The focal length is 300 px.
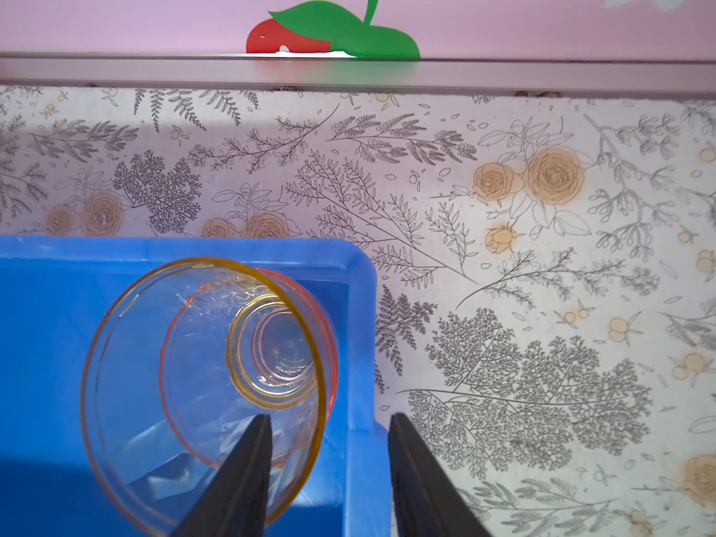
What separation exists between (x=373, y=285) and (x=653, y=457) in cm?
23.0

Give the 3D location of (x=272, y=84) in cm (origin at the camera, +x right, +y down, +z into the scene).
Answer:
(-7.4, -14.8, 24.8)

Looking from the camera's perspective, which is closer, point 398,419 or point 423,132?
point 398,419

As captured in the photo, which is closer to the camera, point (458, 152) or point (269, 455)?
point (269, 455)

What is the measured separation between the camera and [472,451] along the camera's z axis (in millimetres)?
221

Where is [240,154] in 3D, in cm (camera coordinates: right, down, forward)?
(-9.7, -8.8, 23.7)

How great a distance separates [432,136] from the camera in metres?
0.23

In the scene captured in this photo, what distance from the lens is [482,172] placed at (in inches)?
9.07

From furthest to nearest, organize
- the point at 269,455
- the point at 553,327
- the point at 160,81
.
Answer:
the point at 160,81 → the point at 553,327 → the point at 269,455

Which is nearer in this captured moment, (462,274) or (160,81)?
(462,274)

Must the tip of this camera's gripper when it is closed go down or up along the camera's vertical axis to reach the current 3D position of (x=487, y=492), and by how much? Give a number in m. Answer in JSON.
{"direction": "down", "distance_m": 0.095}

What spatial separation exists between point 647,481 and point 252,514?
0.869ft

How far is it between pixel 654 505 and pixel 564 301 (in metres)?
0.13

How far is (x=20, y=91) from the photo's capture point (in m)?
0.25

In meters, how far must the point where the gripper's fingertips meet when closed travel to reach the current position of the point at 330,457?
0.14

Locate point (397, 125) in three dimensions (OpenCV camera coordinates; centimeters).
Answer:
(2.9, -10.3, 23.4)

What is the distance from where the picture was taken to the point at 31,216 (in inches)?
9.50

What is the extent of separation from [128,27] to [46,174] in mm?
142

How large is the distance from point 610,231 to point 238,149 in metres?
0.28

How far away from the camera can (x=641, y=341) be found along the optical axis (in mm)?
222

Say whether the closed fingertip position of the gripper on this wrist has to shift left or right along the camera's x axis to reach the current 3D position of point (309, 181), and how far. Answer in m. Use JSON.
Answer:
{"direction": "left", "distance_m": 0.029}

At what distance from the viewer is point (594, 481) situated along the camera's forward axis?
0.715 ft

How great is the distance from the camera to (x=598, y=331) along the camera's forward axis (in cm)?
22.3

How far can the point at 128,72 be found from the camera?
25.1 centimetres

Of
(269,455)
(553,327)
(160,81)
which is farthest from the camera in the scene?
(160,81)

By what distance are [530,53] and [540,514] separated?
312 mm

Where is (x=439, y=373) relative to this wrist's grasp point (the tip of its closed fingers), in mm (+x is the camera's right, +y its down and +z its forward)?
(67, 22, 129)
